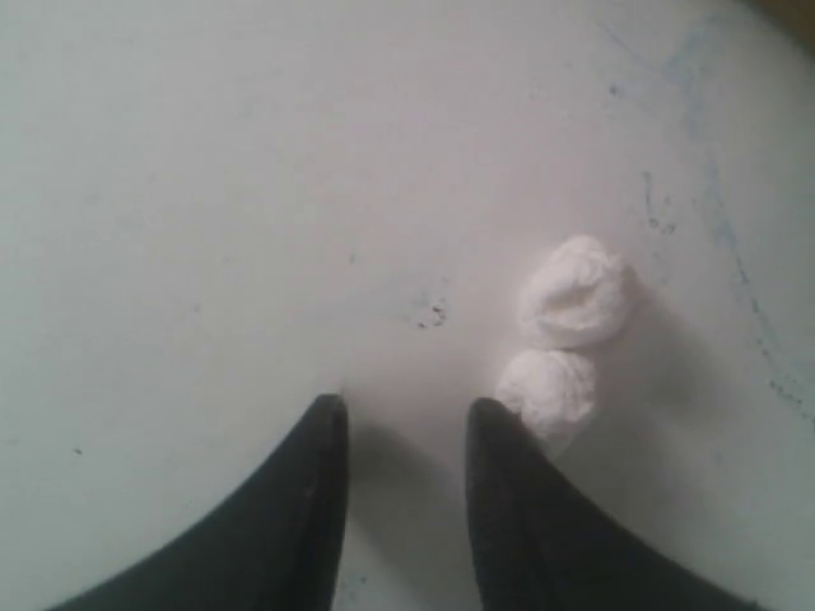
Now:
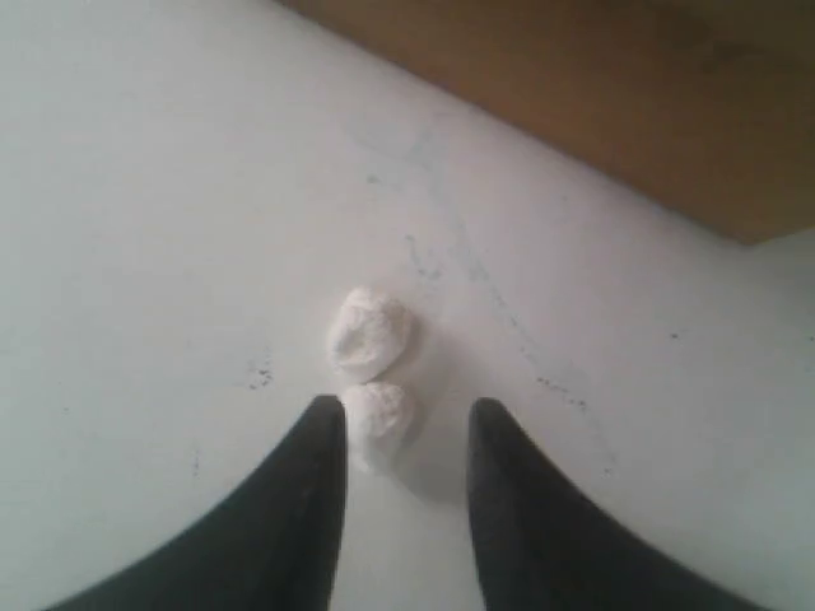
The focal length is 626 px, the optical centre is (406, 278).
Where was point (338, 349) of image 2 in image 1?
[544, 302]
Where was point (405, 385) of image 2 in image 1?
[606, 360]
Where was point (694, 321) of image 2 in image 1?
out of view
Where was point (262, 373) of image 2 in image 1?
[436, 311]
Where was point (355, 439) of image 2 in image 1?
[533, 421]
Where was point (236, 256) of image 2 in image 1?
[427, 163]
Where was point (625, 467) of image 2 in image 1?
out of view
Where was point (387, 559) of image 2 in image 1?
hidden
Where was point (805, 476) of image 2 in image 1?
out of view
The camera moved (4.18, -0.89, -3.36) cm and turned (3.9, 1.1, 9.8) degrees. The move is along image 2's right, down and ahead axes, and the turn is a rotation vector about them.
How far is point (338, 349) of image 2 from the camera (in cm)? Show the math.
Same point in image 1: (544, 302)
Lens distortion: small
With the camera's turn undone = (544, 302) rotated by (-3.9, -1.1, -9.8) degrees = (538, 322)
Disparity in x = 538 - 338 = 200 px
Pixels from centre = 538 - 406 = 132 px
Depth = (focal length × move right - pixels from centre × move ahead) / disparity = (626 × 4.18 - 132 × (-3.36)) / 200 = (2616.68 - (-443.52)) / 200 = 3060.2 / 200 = 15.3 cm
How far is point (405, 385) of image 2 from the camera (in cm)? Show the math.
Same point in image 1: (606, 360)
Lens distortion: small
With the camera's turn undone = (606, 360) rotated by (-3.9, -1.1, -9.8) degrees = (609, 368)
Disparity in x = 609 - 405 = 204 px
Pixels from centre = 609 - 406 = 203 px
Depth = (focal length × move right - pixels from centre × move ahead) / disparity = (626 × 4.18 - 203 × (-3.36)) / 204 = (2616.68 - (-682.08)) / 204 = 3298.76 / 204 = 16.2 cm
